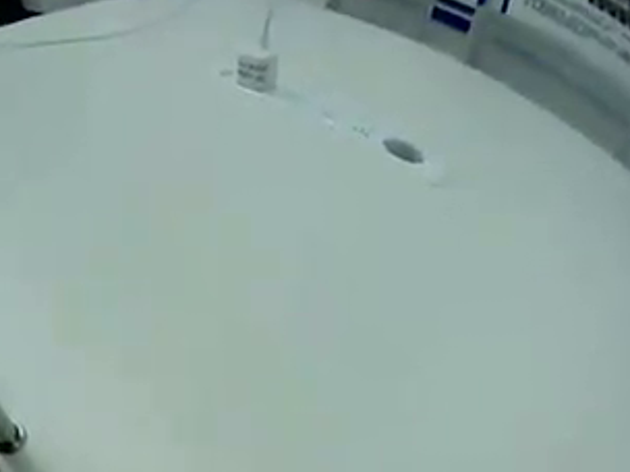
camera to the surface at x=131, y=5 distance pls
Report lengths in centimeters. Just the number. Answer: 71.2
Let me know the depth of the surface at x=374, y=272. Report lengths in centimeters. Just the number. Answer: 27.0
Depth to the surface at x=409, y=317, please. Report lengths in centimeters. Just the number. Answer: 25.0
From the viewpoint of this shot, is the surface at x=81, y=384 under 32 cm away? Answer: yes
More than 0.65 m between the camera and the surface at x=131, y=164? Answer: no
